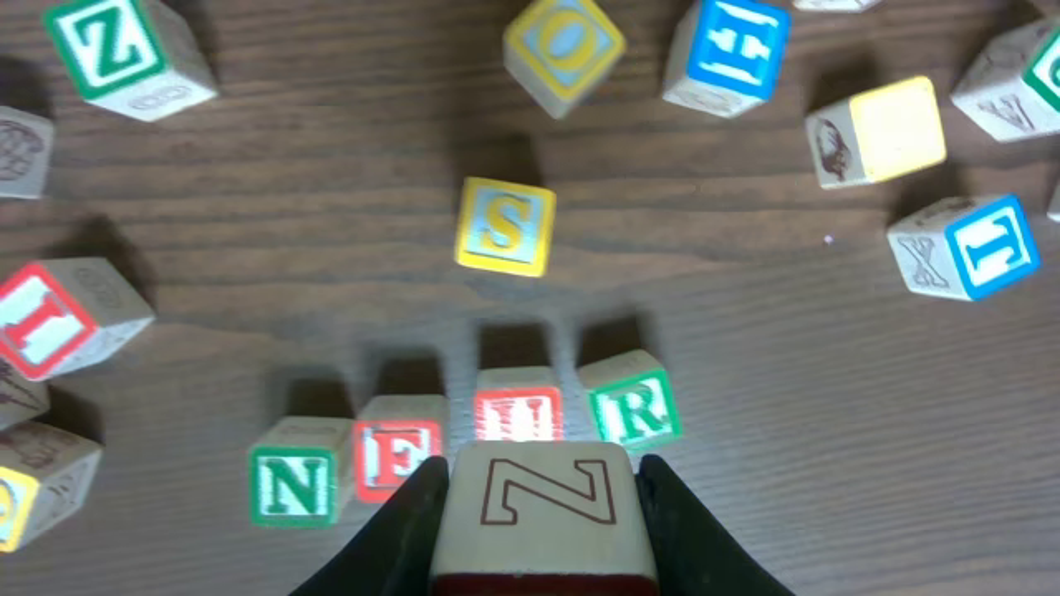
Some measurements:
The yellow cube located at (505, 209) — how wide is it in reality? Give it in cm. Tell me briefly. The width of the yellow cube located at (505, 209) is 3.1 cm.
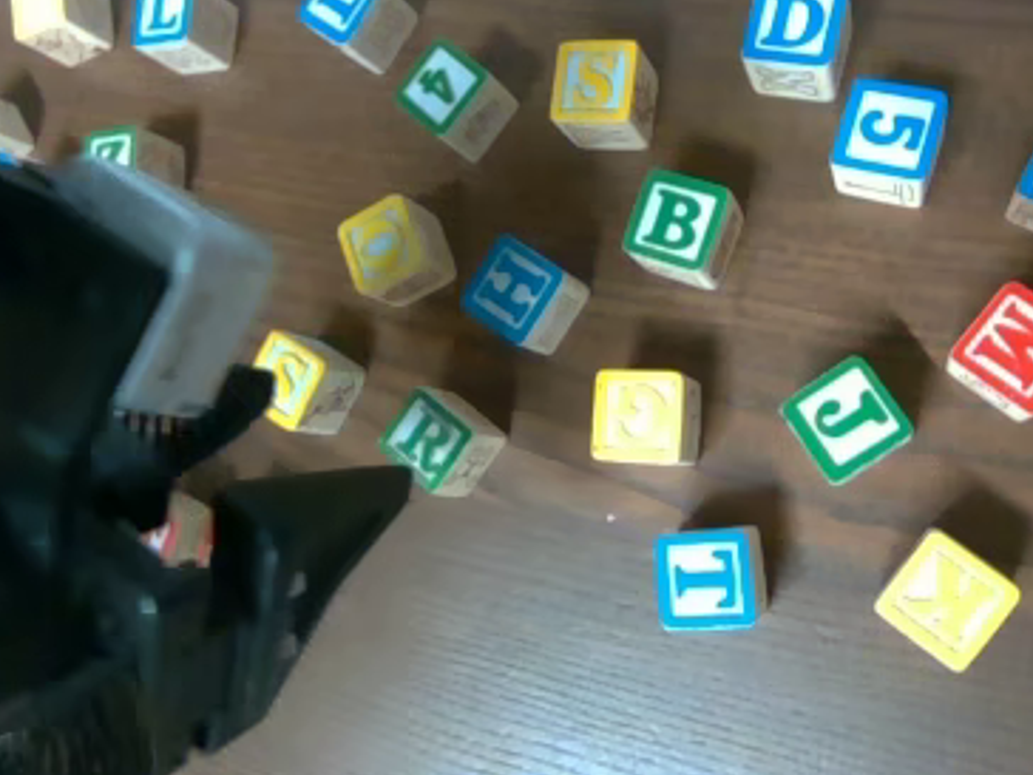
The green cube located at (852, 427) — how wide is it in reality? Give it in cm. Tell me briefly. The width of the green cube located at (852, 427) is 3.1 cm.
